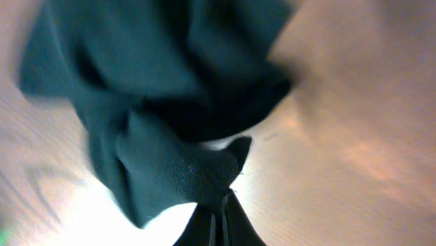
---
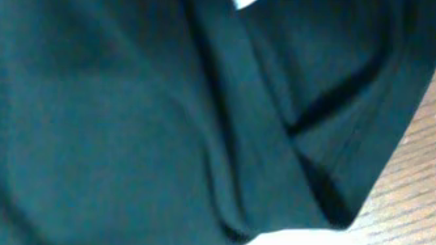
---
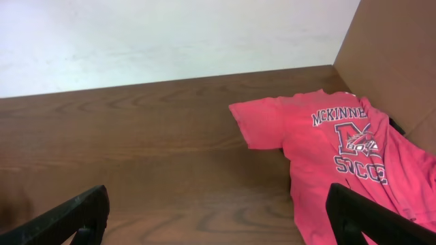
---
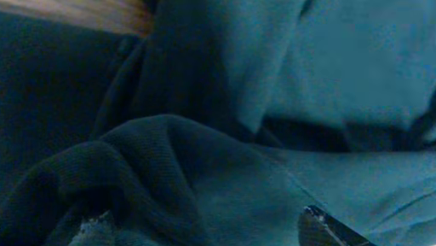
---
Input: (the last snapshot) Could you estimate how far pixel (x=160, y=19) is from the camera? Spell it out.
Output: one hundred thirty-three millimetres
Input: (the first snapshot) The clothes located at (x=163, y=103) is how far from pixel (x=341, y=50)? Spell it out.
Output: one hundred eighty-six millimetres
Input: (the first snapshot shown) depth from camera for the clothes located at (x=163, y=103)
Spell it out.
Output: two hundred forty-three millimetres
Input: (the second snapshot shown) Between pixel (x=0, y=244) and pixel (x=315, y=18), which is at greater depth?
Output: pixel (x=0, y=244)
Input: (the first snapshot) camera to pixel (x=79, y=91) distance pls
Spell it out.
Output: two hundred fifty-seven millimetres
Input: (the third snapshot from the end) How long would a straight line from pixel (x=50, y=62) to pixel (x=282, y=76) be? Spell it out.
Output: ninety-three millimetres
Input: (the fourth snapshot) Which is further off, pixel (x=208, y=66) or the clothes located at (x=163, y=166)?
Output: pixel (x=208, y=66)
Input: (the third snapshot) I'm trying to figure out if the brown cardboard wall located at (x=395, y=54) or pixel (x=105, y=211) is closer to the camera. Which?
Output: pixel (x=105, y=211)
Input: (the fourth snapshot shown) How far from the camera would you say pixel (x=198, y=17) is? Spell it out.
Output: one hundred thirty-eight millimetres
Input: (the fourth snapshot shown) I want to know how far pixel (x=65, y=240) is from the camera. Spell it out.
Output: sixty-eight millimetres
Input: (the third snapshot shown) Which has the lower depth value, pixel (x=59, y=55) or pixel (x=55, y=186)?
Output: pixel (x=55, y=186)
